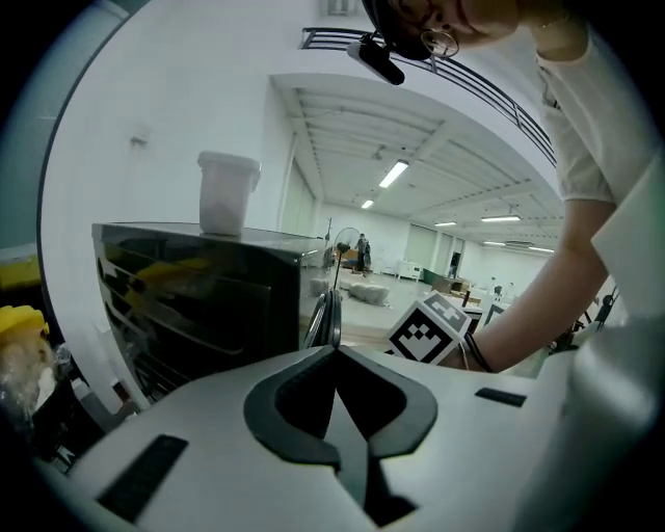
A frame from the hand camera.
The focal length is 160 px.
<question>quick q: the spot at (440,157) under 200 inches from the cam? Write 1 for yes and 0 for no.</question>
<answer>1</answer>
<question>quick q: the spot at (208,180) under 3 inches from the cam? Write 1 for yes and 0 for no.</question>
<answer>0</answer>
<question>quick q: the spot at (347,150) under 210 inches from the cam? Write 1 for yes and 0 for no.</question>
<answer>1</answer>
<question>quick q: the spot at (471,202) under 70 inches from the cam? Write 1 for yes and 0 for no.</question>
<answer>0</answer>
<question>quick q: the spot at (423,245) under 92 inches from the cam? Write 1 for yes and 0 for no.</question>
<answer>0</answer>
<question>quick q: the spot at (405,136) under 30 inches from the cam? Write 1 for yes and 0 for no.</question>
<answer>0</answer>
